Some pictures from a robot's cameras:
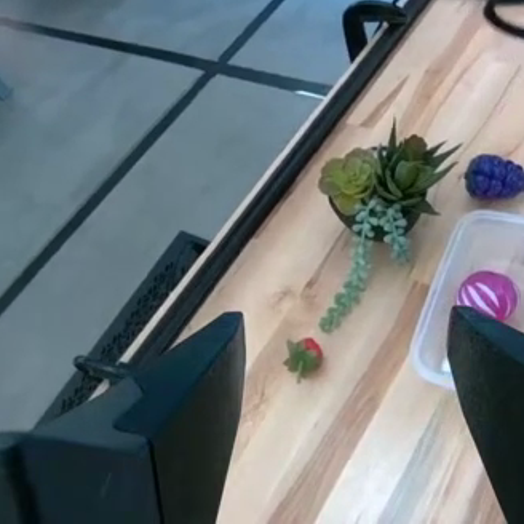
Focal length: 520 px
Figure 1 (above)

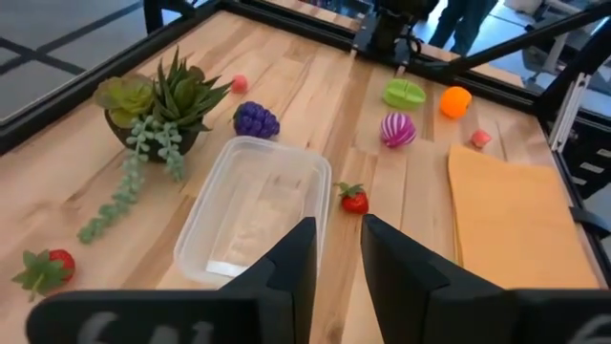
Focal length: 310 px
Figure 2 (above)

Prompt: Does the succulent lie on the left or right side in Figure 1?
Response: right

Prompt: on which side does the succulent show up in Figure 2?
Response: left

